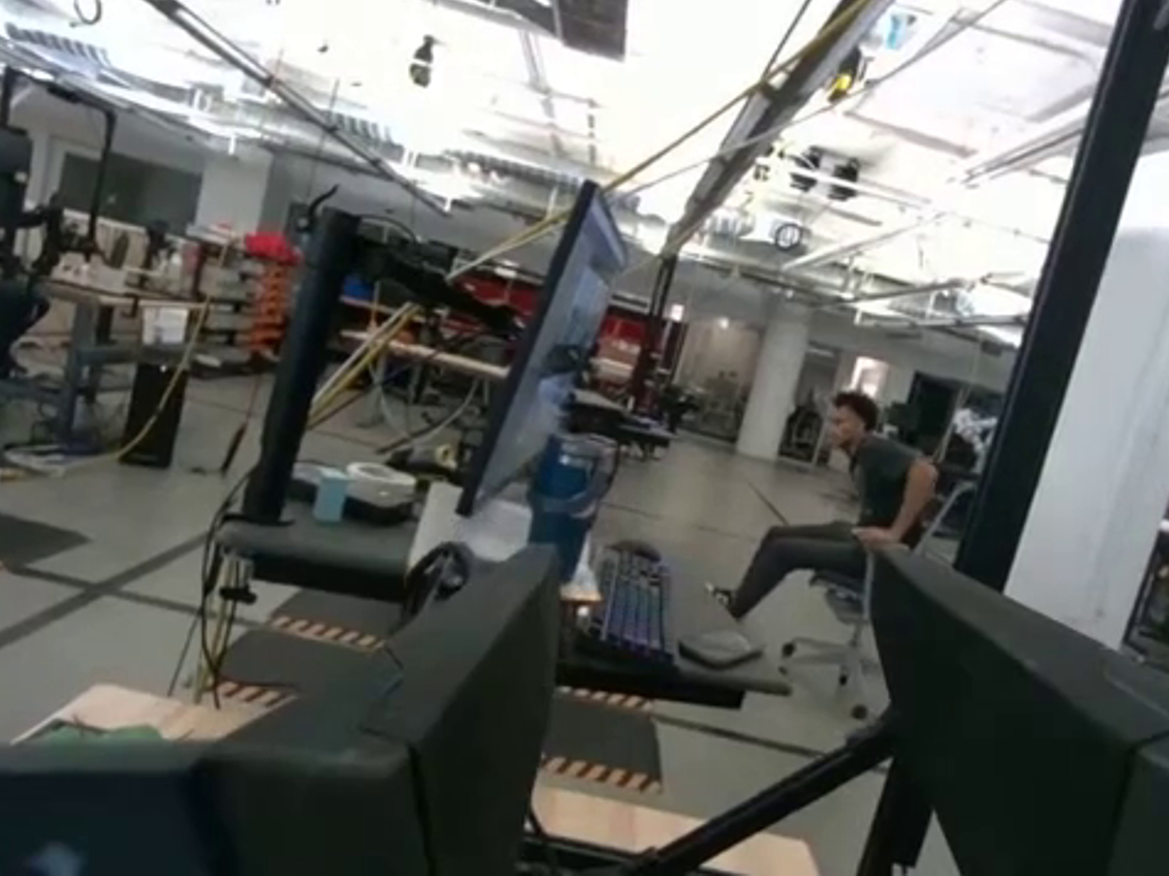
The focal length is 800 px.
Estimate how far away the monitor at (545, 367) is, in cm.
101.8
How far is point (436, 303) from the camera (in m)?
1.147
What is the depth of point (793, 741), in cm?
300.8
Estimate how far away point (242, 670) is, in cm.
242.4
